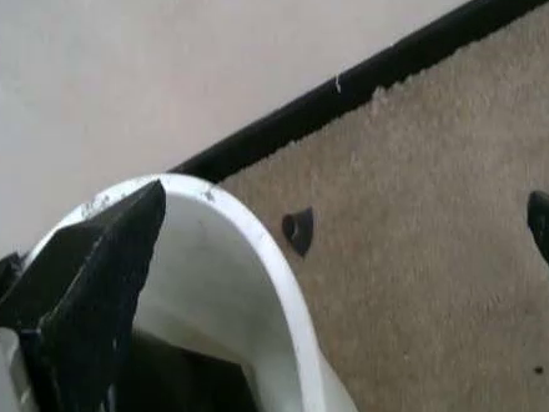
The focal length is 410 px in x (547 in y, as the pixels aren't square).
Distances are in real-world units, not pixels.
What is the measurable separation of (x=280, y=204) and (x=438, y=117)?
0.726 ft

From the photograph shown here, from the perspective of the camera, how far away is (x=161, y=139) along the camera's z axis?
0.540 m

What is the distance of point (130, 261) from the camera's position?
97mm

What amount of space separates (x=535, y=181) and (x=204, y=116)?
1.304 feet

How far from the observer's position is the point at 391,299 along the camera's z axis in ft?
1.459

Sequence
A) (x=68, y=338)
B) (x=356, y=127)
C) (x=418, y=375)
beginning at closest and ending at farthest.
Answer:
1. (x=68, y=338)
2. (x=418, y=375)
3. (x=356, y=127)

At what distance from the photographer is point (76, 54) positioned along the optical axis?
17.29 inches

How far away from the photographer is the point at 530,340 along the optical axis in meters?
0.377

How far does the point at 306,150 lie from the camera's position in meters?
0.558

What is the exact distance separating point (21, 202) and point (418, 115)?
54.1cm

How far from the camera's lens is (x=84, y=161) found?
0.542 meters

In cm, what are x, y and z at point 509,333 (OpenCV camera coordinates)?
(23.2, 9.4, 38.6)

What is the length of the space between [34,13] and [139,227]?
392 millimetres

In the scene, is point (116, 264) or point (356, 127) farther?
point (356, 127)

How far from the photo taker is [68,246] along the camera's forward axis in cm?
8.8

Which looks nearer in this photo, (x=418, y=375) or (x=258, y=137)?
(x=418, y=375)

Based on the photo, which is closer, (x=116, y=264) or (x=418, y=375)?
(x=116, y=264)

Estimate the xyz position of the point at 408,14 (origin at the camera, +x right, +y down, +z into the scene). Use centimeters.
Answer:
(16.3, -17.5, 47.7)

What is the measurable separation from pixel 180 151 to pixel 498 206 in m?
0.402

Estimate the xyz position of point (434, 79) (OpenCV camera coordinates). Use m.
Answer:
(0.210, -0.124, 0.512)

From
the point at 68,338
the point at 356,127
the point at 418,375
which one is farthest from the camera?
the point at 356,127

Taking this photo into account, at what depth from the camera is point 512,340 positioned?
384 mm

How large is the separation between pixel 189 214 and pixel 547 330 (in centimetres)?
34.8
